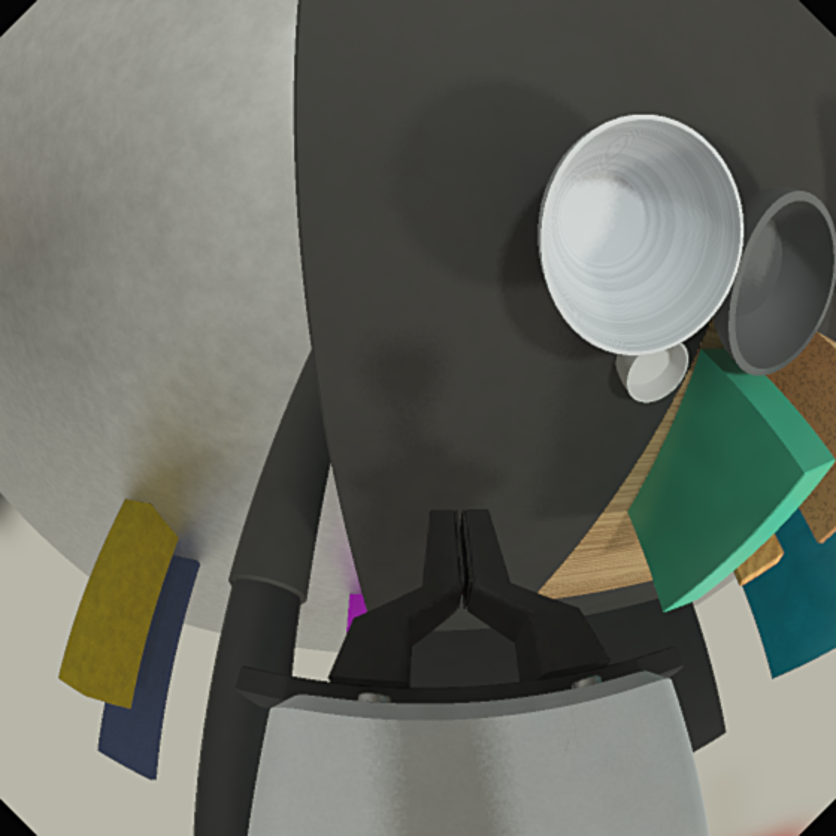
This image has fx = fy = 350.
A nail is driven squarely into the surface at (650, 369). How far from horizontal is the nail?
89 deg
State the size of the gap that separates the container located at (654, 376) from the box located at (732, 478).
2.2 cm
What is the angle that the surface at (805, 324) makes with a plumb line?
9 deg
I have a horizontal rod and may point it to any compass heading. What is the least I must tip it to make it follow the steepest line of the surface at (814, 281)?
74 deg
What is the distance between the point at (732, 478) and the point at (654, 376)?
7.3 cm
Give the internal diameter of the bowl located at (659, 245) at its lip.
8.1 cm
